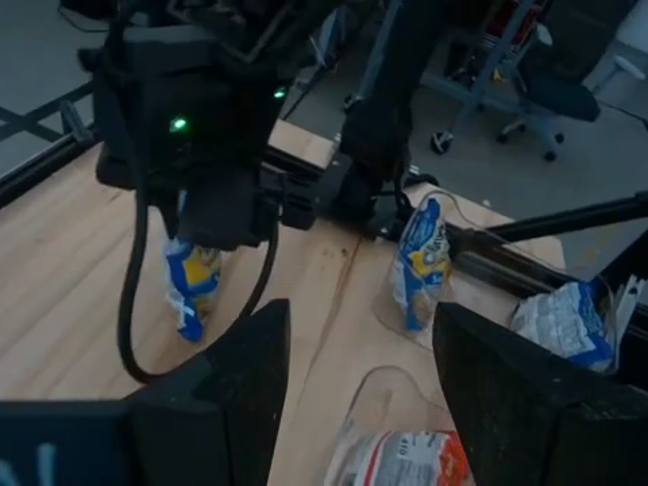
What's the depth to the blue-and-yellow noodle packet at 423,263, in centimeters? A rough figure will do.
49 centimeters.
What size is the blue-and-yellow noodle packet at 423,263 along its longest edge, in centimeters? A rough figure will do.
I'd guess 15 centimeters.
